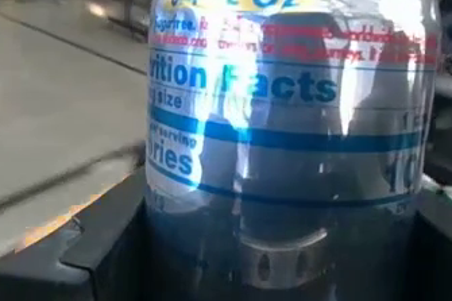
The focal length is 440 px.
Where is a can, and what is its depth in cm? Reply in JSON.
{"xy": [293, 39], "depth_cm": 6.6}
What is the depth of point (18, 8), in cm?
481.0
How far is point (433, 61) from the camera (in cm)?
7.5
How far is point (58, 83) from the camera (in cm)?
318.3
